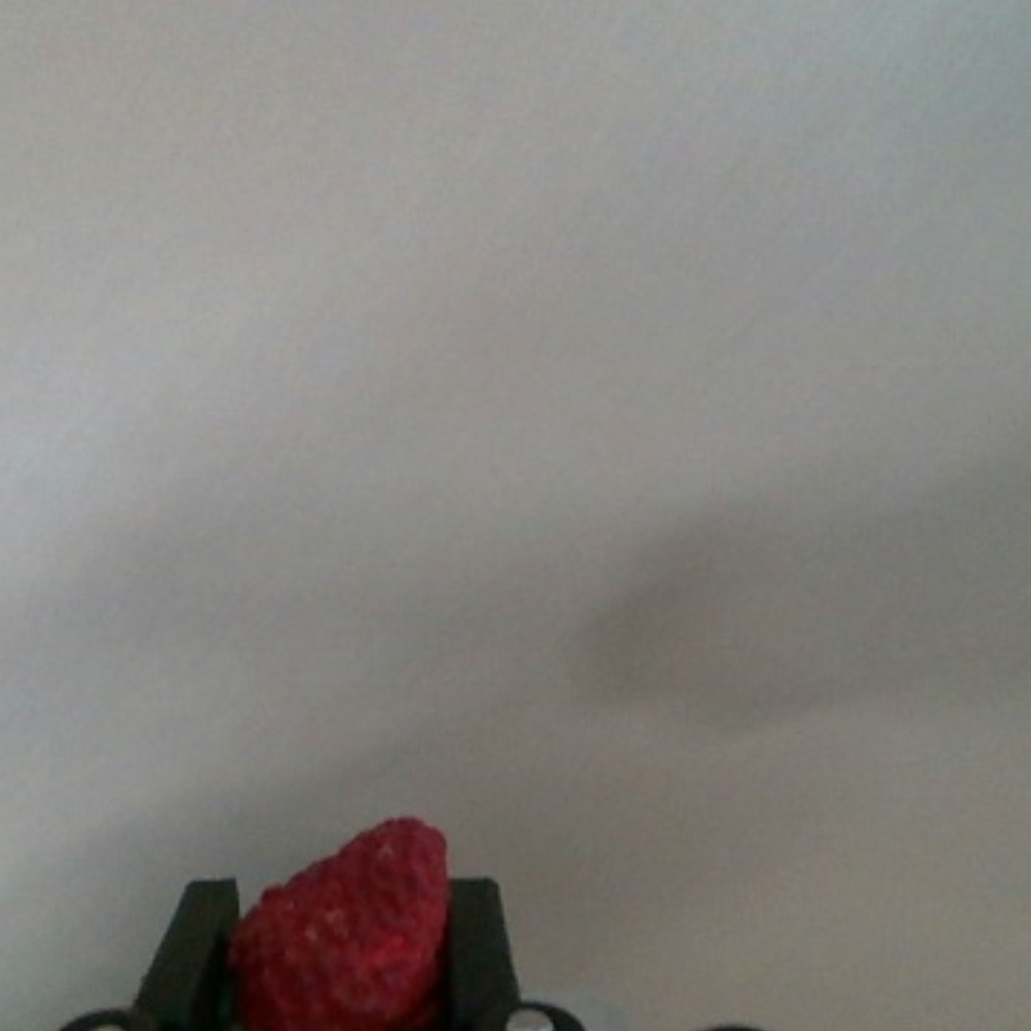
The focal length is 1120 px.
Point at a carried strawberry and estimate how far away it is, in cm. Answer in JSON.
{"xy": [344, 969], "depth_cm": 13.3}
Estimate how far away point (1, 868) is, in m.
0.285
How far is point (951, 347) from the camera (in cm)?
21.6
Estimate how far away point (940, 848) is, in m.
0.234
